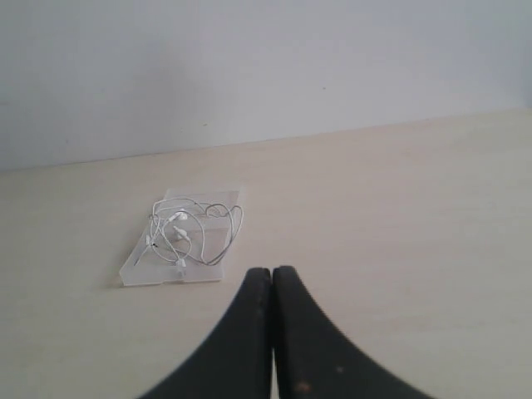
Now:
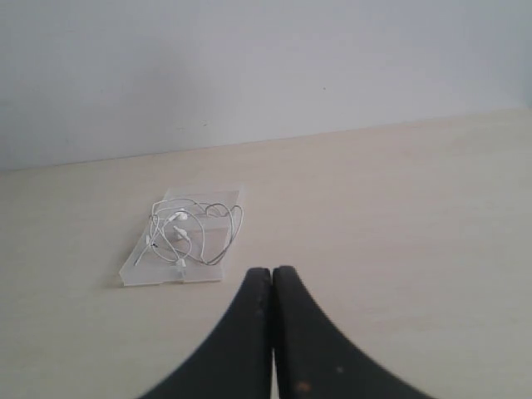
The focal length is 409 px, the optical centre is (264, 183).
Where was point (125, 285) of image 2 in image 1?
[125, 285]
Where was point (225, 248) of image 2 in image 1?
[225, 249]
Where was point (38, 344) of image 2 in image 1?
[38, 344]
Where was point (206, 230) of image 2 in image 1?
[206, 230]
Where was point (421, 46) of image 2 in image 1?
[421, 47]
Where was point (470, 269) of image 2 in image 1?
[470, 269]
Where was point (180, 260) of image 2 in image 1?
[180, 260]
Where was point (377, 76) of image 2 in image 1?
[377, 77]
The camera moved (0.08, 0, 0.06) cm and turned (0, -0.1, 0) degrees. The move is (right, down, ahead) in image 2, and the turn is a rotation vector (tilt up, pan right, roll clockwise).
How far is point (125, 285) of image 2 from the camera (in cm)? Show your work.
Match in image 1: (125, 285)
Lens distortion: small
Without the rotation = (125, 285) rotated by (0, 0.1, 0) degrees = (126, 285)
Shift in x = 126 - 125 = 1 px, too small to triangulate
Depth by eye ≈ 43.1 cm
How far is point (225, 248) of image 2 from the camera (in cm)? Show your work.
Match in image 1: (225, 249)
Lens distortion: small
Without the rotation = (225, 249) rotated by (0, 0.1, 0) degrees = (226, 249)
Shift in x = 226 - 225 = 1 px, too small to triangulate
Depth by eye ≈ 45.9 cm
